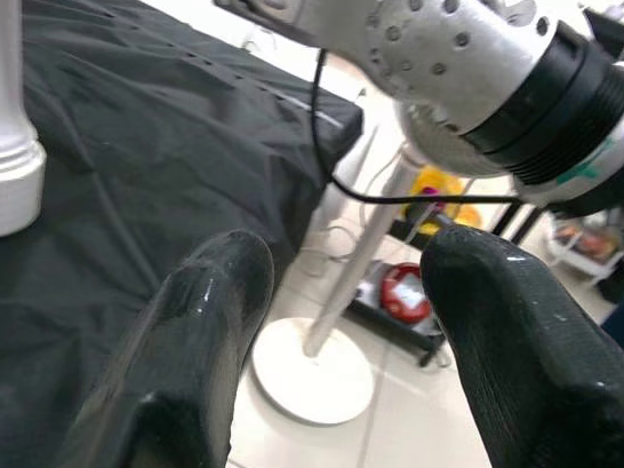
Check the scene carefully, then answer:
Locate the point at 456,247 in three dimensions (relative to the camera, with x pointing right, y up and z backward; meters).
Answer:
(0.027, -0.002, -0.086)

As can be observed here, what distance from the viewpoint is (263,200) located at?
38.6 centimetres

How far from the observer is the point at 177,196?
34.1 centimetres

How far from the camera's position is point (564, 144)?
16.4cm

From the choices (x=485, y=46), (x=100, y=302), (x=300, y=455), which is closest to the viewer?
(x=485, y=46)

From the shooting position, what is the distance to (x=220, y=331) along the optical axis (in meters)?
0.066

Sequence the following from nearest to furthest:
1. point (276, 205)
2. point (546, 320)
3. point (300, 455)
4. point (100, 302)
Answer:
point (546, 320), point (100, 302), point (276, 205), point (300, 455)

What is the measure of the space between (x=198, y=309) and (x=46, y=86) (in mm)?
424

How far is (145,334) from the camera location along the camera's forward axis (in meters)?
0.063

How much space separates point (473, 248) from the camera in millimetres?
81

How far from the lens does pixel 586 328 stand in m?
0.063

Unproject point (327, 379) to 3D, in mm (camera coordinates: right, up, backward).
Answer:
(33, -317, -1018)

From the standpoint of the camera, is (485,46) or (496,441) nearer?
(496,441)

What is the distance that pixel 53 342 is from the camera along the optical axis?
197 mm

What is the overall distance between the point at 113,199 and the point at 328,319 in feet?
2.334

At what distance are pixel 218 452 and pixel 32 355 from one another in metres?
0.160

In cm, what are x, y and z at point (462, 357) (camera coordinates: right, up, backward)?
(2.6, -2.2, -8.2)

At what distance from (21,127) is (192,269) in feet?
0.710

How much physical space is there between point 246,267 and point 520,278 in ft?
0.153

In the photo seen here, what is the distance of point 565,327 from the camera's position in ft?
0.206

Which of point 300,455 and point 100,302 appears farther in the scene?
point 300,455

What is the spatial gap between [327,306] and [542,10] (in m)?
0.841

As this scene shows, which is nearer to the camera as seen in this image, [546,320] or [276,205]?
[546,320]
